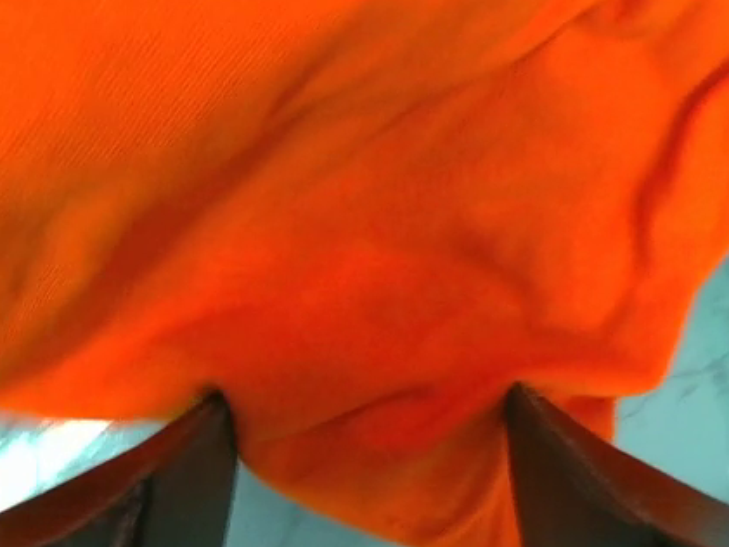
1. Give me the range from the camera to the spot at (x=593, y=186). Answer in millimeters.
148 mm
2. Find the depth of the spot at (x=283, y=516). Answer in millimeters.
162 mm
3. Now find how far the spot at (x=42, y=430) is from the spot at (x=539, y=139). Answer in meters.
0.127 m
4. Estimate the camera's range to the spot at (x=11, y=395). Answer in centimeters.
12.4 cm
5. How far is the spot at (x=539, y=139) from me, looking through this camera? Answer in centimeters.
14.3 cm
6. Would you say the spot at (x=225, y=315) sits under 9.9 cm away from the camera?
no
